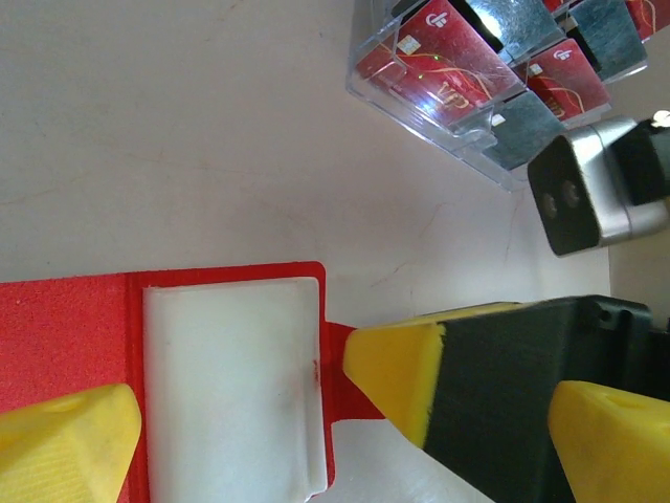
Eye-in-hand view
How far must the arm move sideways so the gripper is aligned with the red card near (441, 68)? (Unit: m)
Just about 0.054 m to the right.
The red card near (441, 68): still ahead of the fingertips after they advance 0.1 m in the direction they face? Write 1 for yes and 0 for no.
1
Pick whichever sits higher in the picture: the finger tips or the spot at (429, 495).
The finger tips are higher in the picture.
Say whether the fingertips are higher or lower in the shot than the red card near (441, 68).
The fingertips are lower in the shot.
